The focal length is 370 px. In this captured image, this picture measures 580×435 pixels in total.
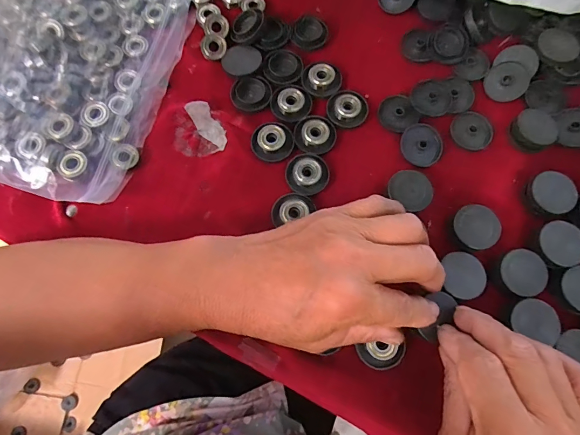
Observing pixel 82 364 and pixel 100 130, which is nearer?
pixel 100 130

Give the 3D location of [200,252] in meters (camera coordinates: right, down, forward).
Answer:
(-0.052, 0.021, 0.215)

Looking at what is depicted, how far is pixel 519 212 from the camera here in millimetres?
275

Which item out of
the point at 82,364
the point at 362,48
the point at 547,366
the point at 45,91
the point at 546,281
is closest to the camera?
the point at 547,366

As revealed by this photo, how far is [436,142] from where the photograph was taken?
288mm

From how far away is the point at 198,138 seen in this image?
0.969 ft

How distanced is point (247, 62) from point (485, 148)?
20.8cm

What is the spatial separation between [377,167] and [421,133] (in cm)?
4.4

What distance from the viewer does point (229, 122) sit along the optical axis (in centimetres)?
29.8

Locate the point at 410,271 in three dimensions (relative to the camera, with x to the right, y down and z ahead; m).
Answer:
(0.067, 0.030, 0.202)

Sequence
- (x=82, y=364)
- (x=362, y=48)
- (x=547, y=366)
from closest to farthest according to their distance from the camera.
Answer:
(x=547, y=366), (x=362, y=48), (x=82, y=364)

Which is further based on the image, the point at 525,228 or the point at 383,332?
the point at 525,228

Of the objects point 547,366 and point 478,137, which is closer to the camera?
point 547,366

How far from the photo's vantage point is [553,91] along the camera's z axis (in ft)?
0.987

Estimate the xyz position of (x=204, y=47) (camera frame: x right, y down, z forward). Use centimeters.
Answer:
(-7.2, -14.4, 31.0)

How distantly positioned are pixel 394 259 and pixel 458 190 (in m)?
0.125

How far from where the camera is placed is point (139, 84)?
29.9 centimetres

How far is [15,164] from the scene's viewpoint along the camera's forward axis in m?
0.269

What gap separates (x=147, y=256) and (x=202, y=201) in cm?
7.3

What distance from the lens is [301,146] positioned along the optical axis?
0.288m

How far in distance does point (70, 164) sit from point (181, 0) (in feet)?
0.562

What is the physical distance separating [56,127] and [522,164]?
0.360 metres

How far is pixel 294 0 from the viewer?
32.8cm
